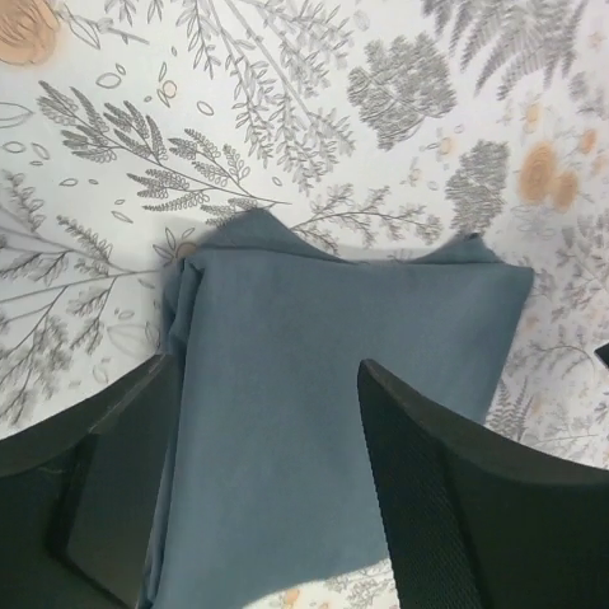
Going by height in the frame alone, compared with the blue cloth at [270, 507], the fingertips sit higher.
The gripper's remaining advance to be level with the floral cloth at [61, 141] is 8 cm.
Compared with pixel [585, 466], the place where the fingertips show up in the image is higher.
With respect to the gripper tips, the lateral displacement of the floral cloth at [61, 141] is 7 cm left.
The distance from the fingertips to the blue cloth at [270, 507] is 15 cm.
